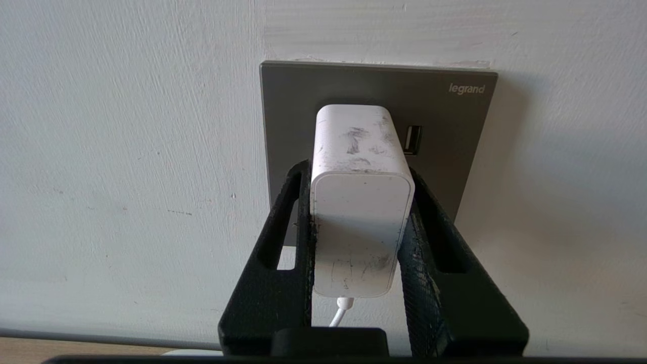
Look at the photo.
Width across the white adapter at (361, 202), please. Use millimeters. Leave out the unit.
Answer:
29
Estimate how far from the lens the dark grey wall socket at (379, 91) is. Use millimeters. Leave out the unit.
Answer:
129
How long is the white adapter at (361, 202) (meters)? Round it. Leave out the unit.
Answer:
0.07
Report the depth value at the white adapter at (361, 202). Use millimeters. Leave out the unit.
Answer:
96
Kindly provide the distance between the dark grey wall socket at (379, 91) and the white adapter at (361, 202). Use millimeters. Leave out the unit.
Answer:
55
